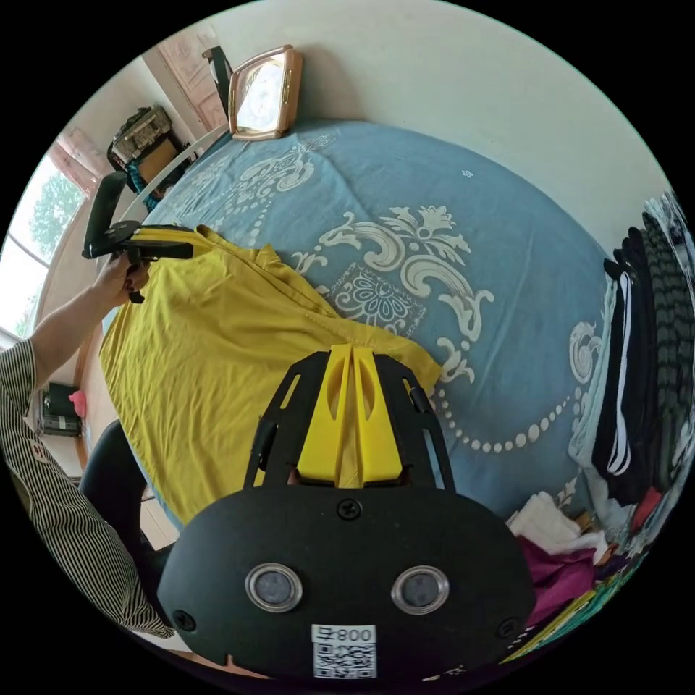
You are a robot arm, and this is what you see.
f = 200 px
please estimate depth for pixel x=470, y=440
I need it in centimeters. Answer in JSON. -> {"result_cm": 18.7}
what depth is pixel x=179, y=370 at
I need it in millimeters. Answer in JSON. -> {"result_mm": 253}
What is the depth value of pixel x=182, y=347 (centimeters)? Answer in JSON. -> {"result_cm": 26.1}
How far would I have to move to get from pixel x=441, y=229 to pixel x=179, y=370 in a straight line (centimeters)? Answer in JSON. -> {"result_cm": 45.4}
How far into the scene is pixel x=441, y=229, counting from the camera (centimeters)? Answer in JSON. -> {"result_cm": 24.3}
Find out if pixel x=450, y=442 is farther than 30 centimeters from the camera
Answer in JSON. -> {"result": false}
